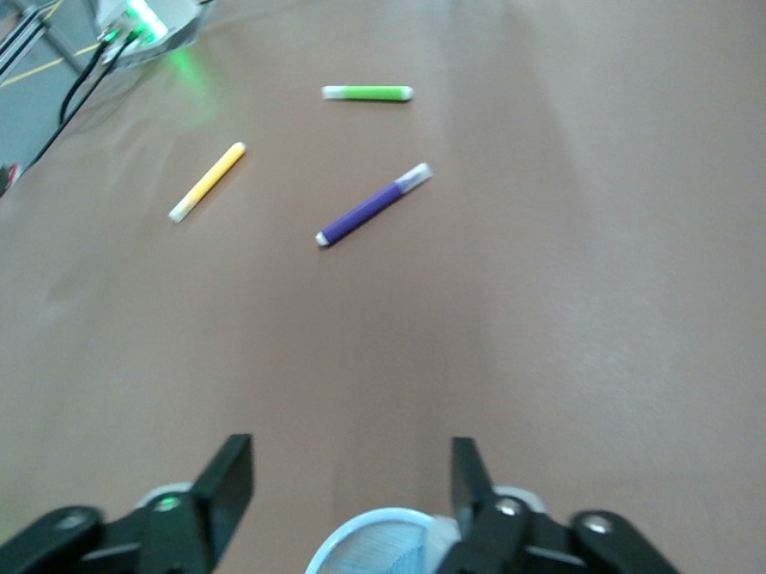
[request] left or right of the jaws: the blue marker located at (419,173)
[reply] The blue marker located at (419,173)? right.
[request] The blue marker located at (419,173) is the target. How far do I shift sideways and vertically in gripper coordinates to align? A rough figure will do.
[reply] The gripper should go 5 cm right and 14 cm up.
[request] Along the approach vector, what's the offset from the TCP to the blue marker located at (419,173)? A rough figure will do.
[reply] About 32 cm, forward only.
